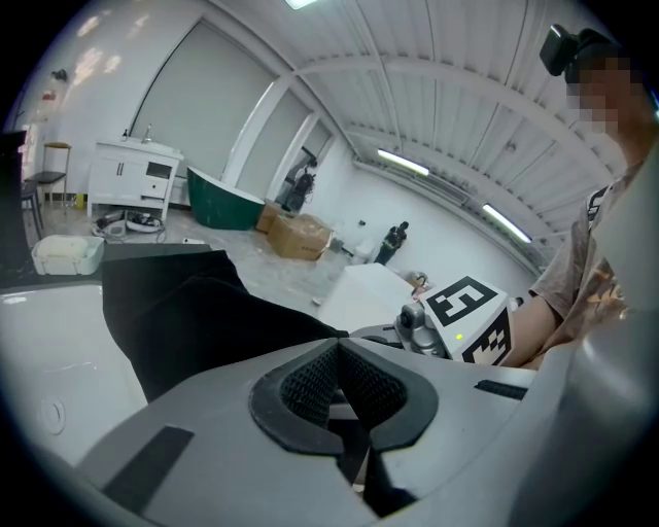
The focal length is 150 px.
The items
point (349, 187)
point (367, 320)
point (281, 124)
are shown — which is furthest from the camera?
point (349, 187)

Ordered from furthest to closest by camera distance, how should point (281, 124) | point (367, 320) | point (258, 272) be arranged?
point (281, 124) → point (258, 272) → point (367, 320)

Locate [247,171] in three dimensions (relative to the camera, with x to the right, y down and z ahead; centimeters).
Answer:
(-159.2, -166.0, 237.6)

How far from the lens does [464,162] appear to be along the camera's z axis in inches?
81.52

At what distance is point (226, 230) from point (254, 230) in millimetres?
579

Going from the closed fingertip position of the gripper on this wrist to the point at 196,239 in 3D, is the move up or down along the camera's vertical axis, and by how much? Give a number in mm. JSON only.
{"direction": "up", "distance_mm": 325}

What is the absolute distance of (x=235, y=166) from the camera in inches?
83.14

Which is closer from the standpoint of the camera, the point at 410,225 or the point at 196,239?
the point at 196,239

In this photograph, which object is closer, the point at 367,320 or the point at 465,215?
the point at 367,320

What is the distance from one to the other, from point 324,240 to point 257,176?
1837 mm

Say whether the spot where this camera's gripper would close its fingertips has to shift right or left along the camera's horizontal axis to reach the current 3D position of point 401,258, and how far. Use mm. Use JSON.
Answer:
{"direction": "right", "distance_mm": 1749}

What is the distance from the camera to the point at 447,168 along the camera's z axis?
7.567 feet

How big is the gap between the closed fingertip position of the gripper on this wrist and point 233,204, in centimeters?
241.8

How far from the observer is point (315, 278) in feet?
7.53

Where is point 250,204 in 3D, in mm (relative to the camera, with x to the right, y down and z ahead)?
(-1278, -883, 2107)

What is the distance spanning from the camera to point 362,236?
174.82 inches

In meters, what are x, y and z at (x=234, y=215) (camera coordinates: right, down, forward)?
(-1.477, -0.689, 1.996)

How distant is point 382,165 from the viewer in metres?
4.07

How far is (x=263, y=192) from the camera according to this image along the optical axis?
2927mm

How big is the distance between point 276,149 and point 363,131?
75.79 inches

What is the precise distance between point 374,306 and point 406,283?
1.18m

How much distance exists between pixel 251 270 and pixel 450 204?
4.38 metres

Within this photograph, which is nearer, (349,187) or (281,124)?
(281,124)

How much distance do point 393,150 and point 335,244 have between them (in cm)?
271.4

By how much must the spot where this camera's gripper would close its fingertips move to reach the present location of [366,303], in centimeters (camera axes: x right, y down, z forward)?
(25.6, 29.7, 120.1)

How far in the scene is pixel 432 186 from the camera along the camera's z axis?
3.30 meters

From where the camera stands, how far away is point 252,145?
6.911 ft
